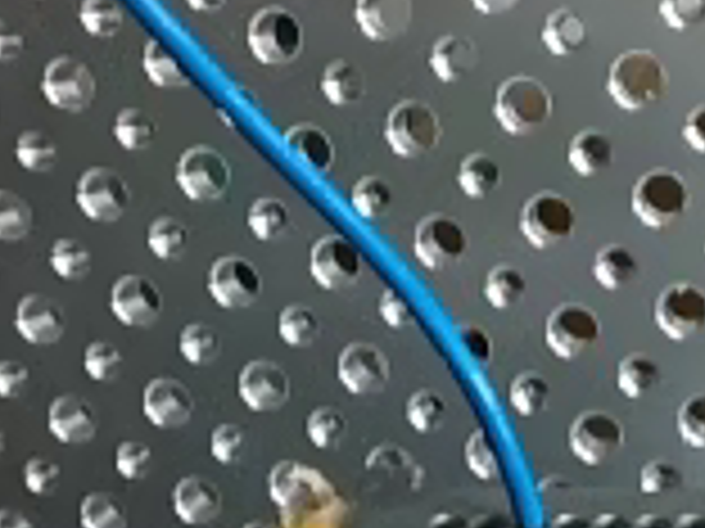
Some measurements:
Looking through the camera, the spot at pixel (173, 6) is about 24.7 cm away.
From the look of it, the spot at pixel (576, 11) is 22.6 cm from the camera.
The distance between the lens and the spot at pixel (553, 106) is 23.1 cm.
The vector from the spot at pixel (173, 6) to the spot at pixel (300, 42) has a length of 2.3 cm.
